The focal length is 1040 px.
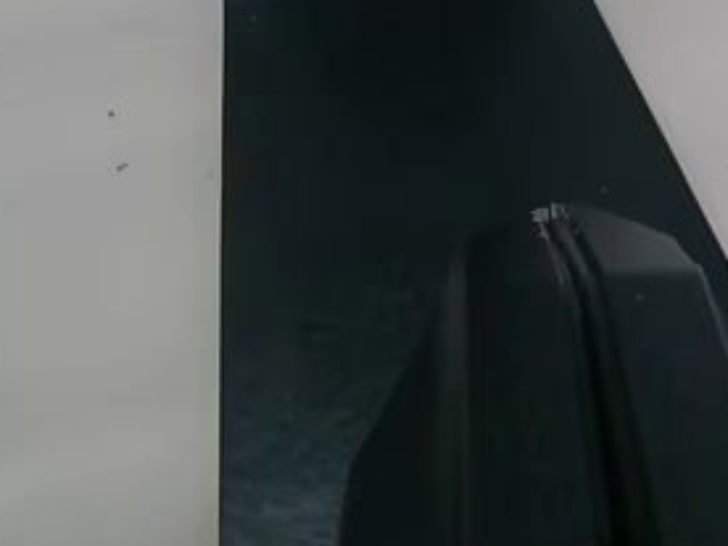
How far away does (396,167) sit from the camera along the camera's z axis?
12.1 cm

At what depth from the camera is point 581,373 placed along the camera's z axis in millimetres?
68

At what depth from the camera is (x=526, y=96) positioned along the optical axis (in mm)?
129

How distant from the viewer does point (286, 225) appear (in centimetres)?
11.6

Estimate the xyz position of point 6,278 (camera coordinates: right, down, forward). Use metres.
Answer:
(-0.041, 0.000, 0.122)

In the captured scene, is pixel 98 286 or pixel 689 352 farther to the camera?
pixel 98 286

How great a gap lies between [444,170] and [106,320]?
0.041 m

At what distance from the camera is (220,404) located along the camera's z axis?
0.105m

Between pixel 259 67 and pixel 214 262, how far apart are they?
0.029 m

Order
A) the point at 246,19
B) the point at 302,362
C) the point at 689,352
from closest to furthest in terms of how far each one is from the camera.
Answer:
the point at 689,352, the point at 302,362, the point at 246,19

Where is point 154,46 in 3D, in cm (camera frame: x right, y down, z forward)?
(-3.0, -3.3, 14.9)

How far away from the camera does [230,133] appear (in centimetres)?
12.7

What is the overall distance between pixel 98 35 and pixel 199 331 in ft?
0.193

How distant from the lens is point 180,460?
0.345 ft

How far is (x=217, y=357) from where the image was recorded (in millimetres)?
112

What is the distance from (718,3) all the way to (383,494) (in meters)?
0.105

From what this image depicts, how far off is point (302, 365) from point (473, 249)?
0.026 m

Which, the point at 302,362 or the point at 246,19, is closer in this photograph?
the point at 302,362

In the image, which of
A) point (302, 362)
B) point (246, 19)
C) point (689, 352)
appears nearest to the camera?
point (689, 352)

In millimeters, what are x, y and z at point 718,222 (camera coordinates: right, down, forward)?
(42, -6, 119)

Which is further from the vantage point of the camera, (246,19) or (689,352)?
(246,19)

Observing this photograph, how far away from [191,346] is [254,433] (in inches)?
0.67

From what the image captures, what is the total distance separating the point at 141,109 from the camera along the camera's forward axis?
0.460 feet
